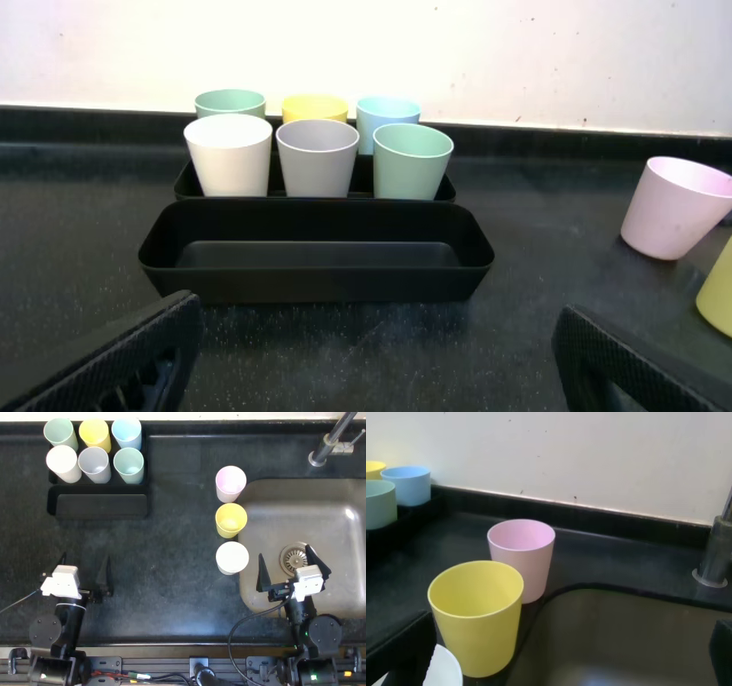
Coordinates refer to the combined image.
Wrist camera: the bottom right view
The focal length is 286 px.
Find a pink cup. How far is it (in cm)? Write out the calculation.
Location: (523, 558)
Endpoints: (490, 554), (550, 566)
Span in pixels = √((550 - 490)² + (566 - 554)²) = 61 px
True span ≈ 6.8 cm
Distance from the camera = focal length × true span / span in pixels = 286 × 6.8 / 61 = 31.9 cm
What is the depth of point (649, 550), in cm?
48.0
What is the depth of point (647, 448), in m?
0.459
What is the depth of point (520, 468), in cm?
50.9
